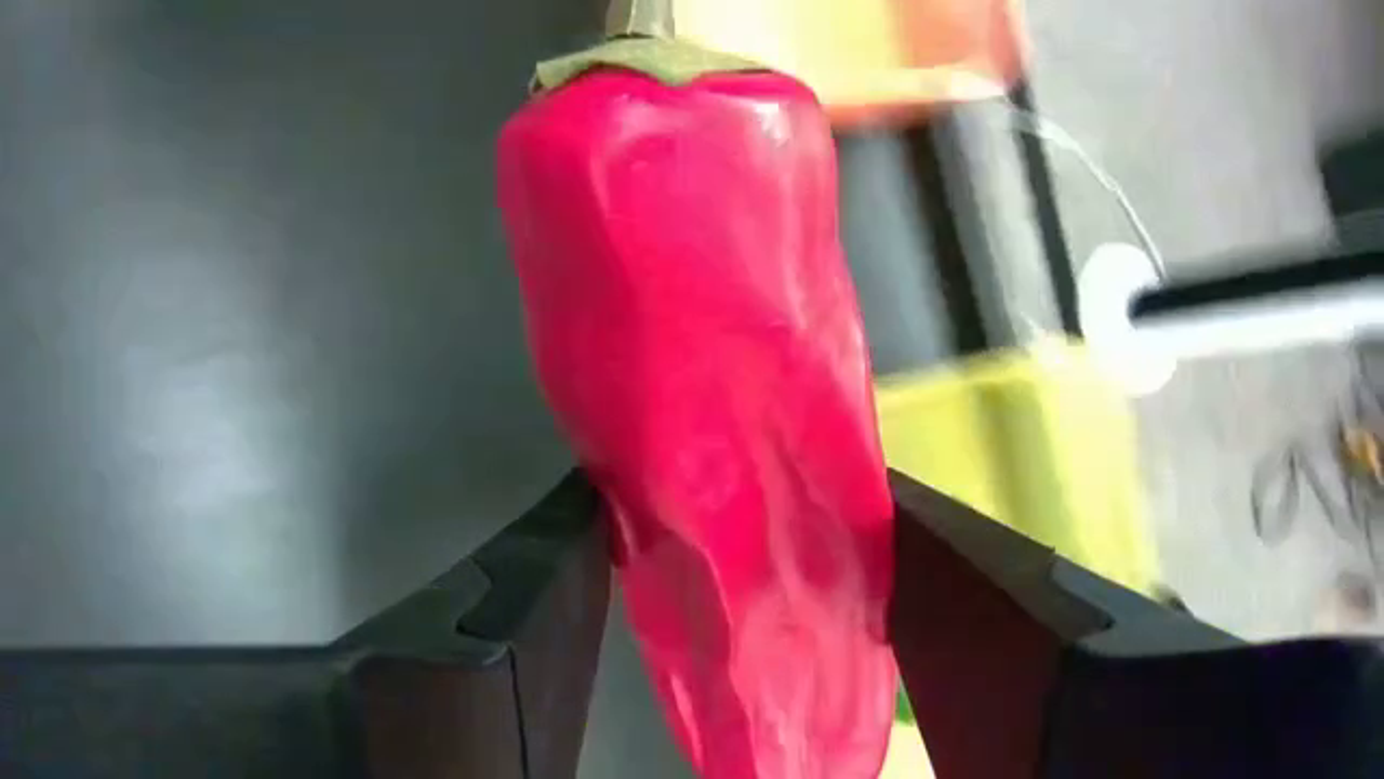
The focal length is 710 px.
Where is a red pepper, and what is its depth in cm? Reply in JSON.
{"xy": [671, 154], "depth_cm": 7.5}
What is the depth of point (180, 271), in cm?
22.5
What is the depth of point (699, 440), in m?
0.086
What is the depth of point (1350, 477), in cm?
189.3
